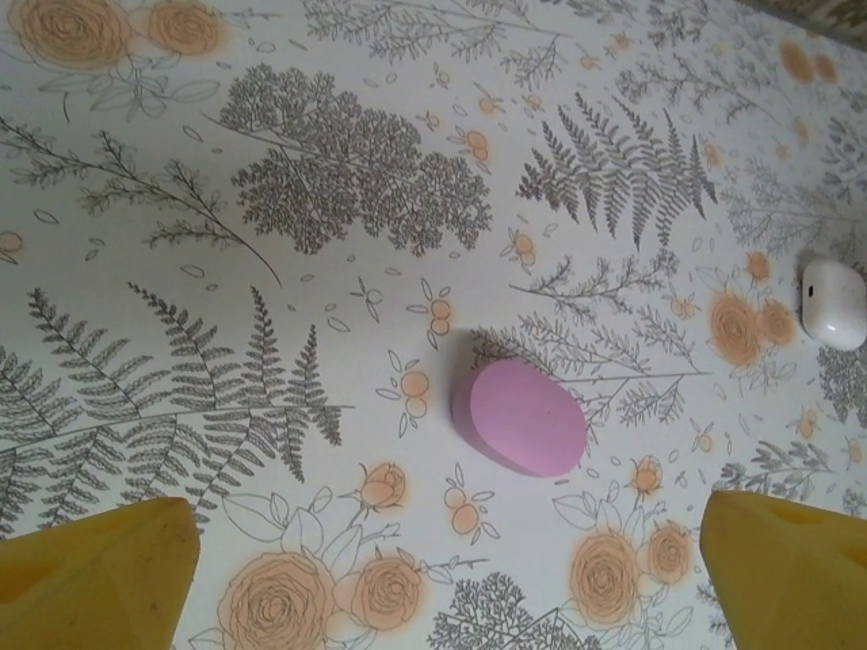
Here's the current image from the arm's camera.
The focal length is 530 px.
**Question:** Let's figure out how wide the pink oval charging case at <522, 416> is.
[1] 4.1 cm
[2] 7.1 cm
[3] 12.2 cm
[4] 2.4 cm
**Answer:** 1

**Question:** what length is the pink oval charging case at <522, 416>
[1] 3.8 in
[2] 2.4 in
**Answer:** 2

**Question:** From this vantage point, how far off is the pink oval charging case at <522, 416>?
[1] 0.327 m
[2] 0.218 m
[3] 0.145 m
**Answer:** 2

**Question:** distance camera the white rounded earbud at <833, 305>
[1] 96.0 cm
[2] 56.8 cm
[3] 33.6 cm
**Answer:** 3

